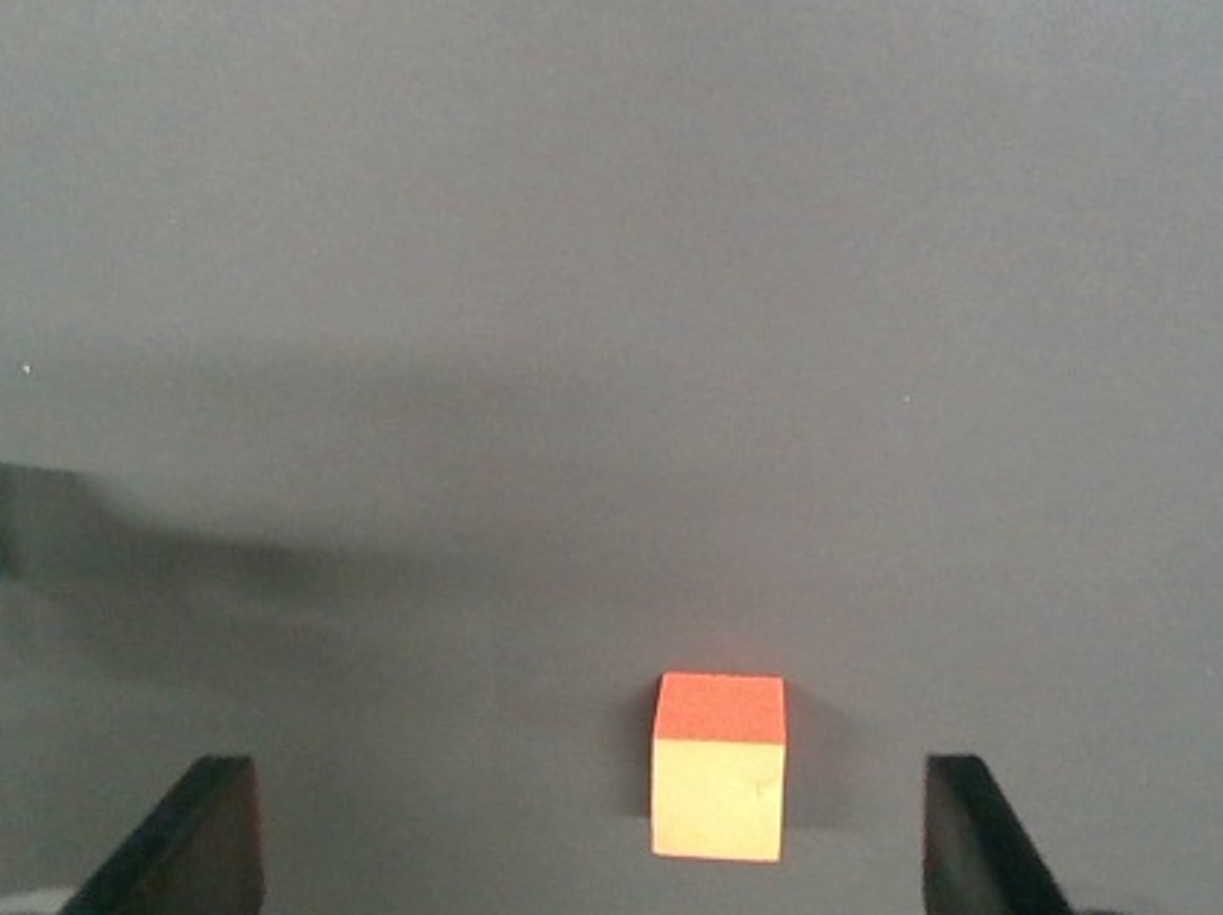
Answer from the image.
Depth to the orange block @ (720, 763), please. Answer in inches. Approximately 20.4 inches.
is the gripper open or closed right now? it's open
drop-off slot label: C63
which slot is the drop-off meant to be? the drop-off slot is C63.
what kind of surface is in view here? it's a plain, flat grey surface with some soft shadows on it.
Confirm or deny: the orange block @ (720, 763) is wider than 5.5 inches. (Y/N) N.
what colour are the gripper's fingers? dark grey or black
